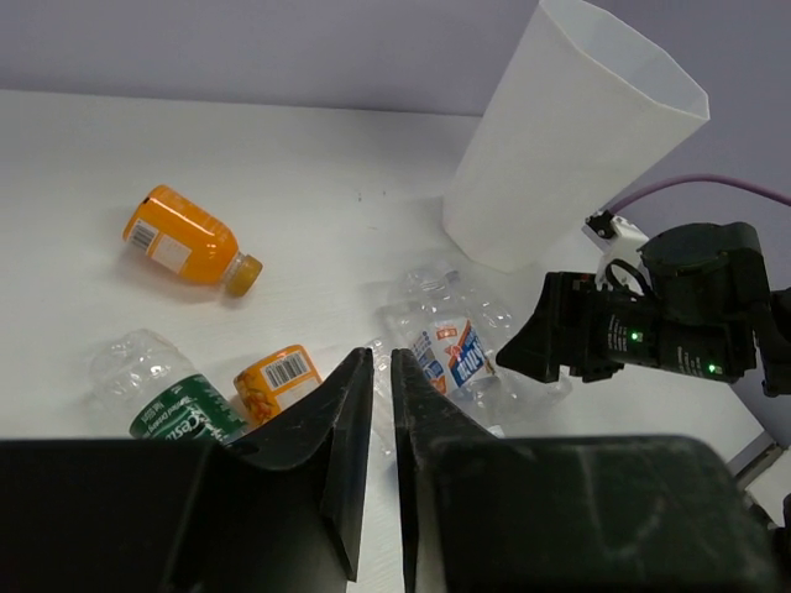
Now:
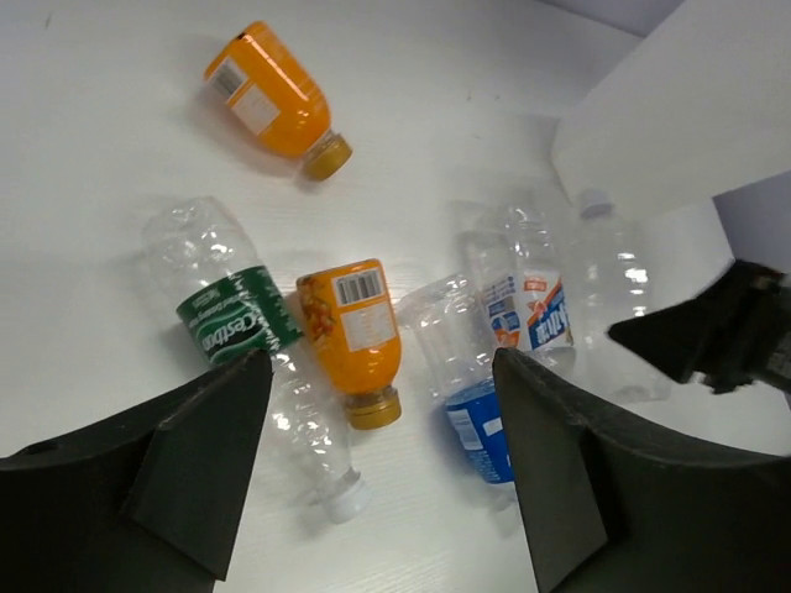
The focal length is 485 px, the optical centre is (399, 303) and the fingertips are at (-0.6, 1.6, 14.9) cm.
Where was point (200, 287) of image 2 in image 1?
[146, 404]
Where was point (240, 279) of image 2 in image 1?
[179, 388]
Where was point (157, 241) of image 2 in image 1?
[104, 378]
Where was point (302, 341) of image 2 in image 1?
[246, 428]
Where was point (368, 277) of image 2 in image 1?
[292, 359]
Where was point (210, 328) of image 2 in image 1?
[160, 436]
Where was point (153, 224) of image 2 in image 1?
[97, 363]
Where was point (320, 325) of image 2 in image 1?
[261, 411]
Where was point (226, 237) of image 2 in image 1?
[163, 357]
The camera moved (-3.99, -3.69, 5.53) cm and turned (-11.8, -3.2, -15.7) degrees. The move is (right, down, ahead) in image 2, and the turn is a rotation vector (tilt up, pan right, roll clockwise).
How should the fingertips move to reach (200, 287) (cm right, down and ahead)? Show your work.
Match in image 1: (146, 404)
Lens distortion: small
Without the rotation = (146, 404) rotated by (11.8, 3.2, 15.7) degrees = (177, 237)
Disparity in y = 237 - 287 = -50 px
Pixels from centre = 237 - 303 = -66 px
Depth = (focal length * move down - pixels from centre * move ahead) / disparity = (485 * (-3.69) - (-66) * 5.53) / (-50) = (-1789.65 - (-364.98)) / (-50) = -1424.67 / (-50) = 28.5 cm
Right of the camera = (x - centre x) * depth / focal length = (200 - 399) * 28.5 / 485 = -11.7 cm
Down from the camera = (y - centre y) * depth / focal length = (287 - 303) * 28.5 / 485 = -0.9 cm
Offset = (right, down, depth) - fingertips = (-11.7, -0.9, 28.5) - (-0.6, 1.6, 14.9) = (-11.1, -2.5, 13.6) cm
Would closing now pinch that exact spot? no
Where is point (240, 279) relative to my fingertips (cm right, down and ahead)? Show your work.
Match in image 1: (179, 388)
Lens distortion: small
Without the rotation = (179, 388) rotated by (11.8, 3.2, 15.7) degrees = (210, 230)
Disparity in y = 230 - 279 = -49 px
Pixels from centre = 230 - 303 = -73 px
Depth = (focal length * move down - pixels from centre * move ahead) / disparity = (485 * (-3.69) - (-73) * 5.53) / (-49) = (-1789.65 - (-403.69)) / (-49) = -1385.96 / (-49) = 28.3 cm
Right of the camera = (x - centre x) * depth / focal length = (240 - 399) * 28.3 / 485 = -9.3 cm
Down from the camera = (y - centre y) * depth / focal length = (279 - 303) * 28.3 / 485 = -1.4 cm
Offset = (right, down, depth) - fingertips = (-9.3, -1.4, 28.3) - (-0.6, 1.6, 14.9) = (-8.7, -3.0, 13.4) cm
Would closing now pinch that exact spot? no
